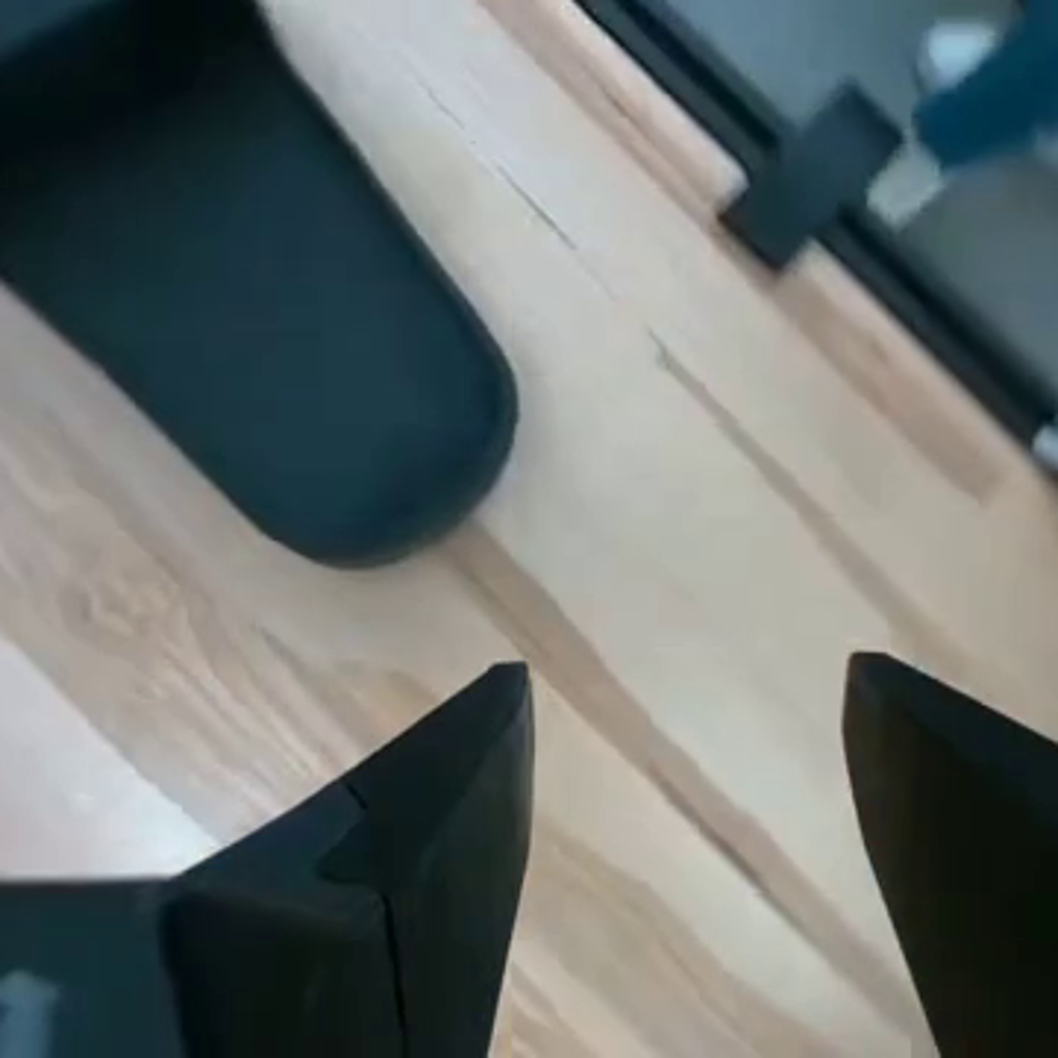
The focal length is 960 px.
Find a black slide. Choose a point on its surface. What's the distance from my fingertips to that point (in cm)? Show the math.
Where the fingertips would meet: at (700, 704), depth ~ 11.0 cm
Black slide: at (98, 133), depth ~ 22.2 cm
Forward = object depth - fingertip depth = 22.2 - 11.0 = 11.2 cm
Right of the fingertips ~ -13.1 cm
Down from the fingertips ~ -11.4 cm
Distance = sqrt(forward**2 + right**2 + down**2) = sqrt(11.2**2 + (-13.1)**2 + (-11.4)**2) = 20.7 cm
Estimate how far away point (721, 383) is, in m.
0.277
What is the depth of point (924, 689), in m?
0.093
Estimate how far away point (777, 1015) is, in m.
0.258
